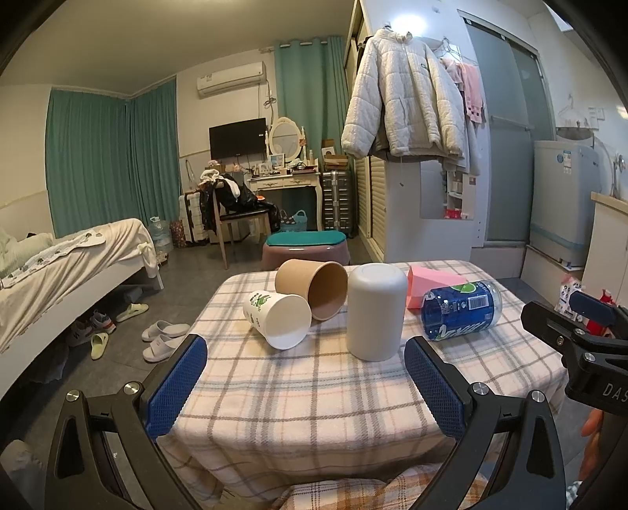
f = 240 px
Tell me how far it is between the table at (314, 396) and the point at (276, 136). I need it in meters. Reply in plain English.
2.776m or so.
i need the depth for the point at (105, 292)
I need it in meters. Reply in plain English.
I'd estimate 1.065m.
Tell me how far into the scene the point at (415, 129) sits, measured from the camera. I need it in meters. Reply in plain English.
About 0.923m from the camera.
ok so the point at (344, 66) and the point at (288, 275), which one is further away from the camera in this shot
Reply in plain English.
The point at (344, 66) is more distant.
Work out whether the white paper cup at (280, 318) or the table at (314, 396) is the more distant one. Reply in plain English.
The white paper cup is further away.
